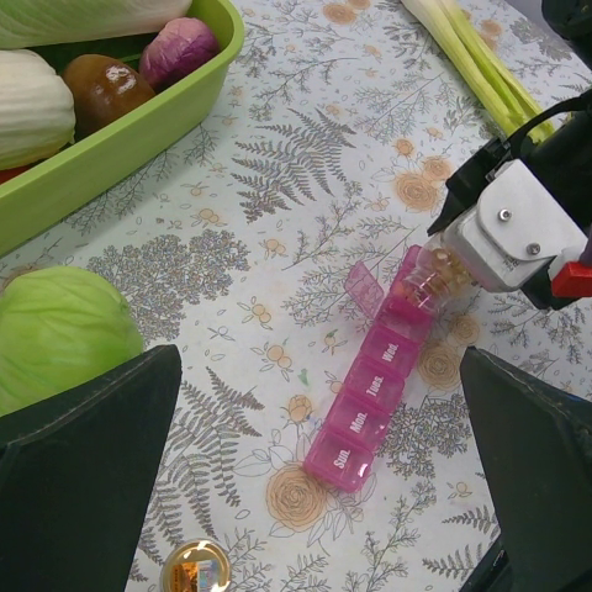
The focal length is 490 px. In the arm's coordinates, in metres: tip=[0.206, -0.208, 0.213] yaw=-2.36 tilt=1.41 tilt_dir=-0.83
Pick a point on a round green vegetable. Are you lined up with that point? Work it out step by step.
Round green vegetable: pixel (59, 327)
Where the gripper would land if it went straight down: (257, 475)
Offset right in the image ≈ -0.110 m
Offset up in the image ≈ 0.048 m
Image right, in the arm's axes = (cos(yaw), sin(yaw)) = (cos(-2.36), sin(-2.36)) = (-0.710, -0.704)
Image up, in the arm's axes = (-sin(yaw), cos(yaw)) = (0.704, -0.710)
Move = offset right × image right + offset up × image up = -0.110 × (-0.710, -0.704) + 0.048 × (0.704, -0.710) = (0.112, 0.043) m
Goal = tip + move = (0.206, -0.208) + (0.112, 0.043) = (0.318, -0.165) m
Distance to move = √(0.112² + 0.043²) = 0.120 m
Lined up (within 0.02 m)? 0.120 ≥ 0.02, so no
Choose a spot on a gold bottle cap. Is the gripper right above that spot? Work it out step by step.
Gold bottle cap: pixel (196, 566)
Where the gripper would land if it went straight down: (257, 475)
Offset right in the image ≈ -0.032 m
Offset up in the image ≈ -0.053 m
Image right, in the arm's axes = (cos(yaw), sin(yaw)) = (cos(-2.36), sin(-2.36)) = (-0.710, -0.704)
Image up, in the arm's axes = (-sin(yaw), cos(yaw)) = (0.704, -0.710)
Move = offset right × image right + offset up × image up = -0.032 × (-0.710, -0.704) + (-0.053) × (0.704, -0.710) = (-0.015, 0.060) m
Goal = tip + move = (0.206, -0.208) + (-0.015, 0.060) = (0.191, -0.148) m
Distance to move = √((-0.015)² + 0.060²) = 0.062 m
Lined up (within 0.02 m)? 0.062 ≥ 0.02, so no
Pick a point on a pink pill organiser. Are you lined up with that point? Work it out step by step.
Pink pill organiser: pixel (339, 459)
Where the gripper would land if it went straight down: (257, 475)
Offset right in the image ≈ 0.049 m
Offset up in the image ≈ 0.008 m
Image right, in the arm's axes = (cos(yaw), sin(yaw)) = (cos(-2.36), sin(-2.36)) = (-0.710, -0.704)
Image up, in the arm's axes = (-sin(yaw), cos(yaw)) = (0.704, -0.710)
Move = offset right × image right + offset up × image up = 0.049 × (-0.710, -0.704) + 0.008 × (0.704, -0.710) = (-0.029, -0.040) m
Goal = tip + move = (0.206, -0.208) + (-0.029, -0.040) = (0.177, -0.248) m
Distance to move = √((-0.029)² + (-0.040)²) = 0.049 m
Lined up (within 0.02 m)? 0.049 ≥ 0.02, so no
